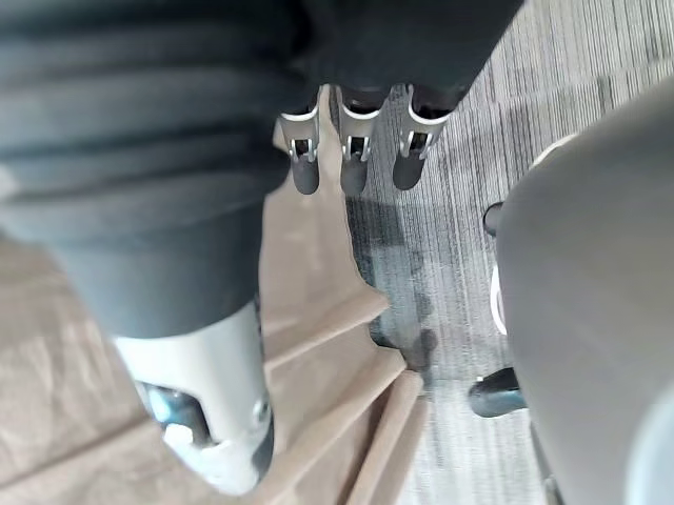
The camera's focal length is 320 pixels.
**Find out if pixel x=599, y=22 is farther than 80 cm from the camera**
no

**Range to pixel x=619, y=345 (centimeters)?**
About 11.5 cm.

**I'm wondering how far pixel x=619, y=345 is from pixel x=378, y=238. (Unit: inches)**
It's about 21.4 in.

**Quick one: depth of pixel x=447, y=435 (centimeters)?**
67.5 cm, roughly.

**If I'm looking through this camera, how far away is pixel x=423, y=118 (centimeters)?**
It's about 11.3 cm away.

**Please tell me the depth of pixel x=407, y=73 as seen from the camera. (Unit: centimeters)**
6.8 cm from the camera.

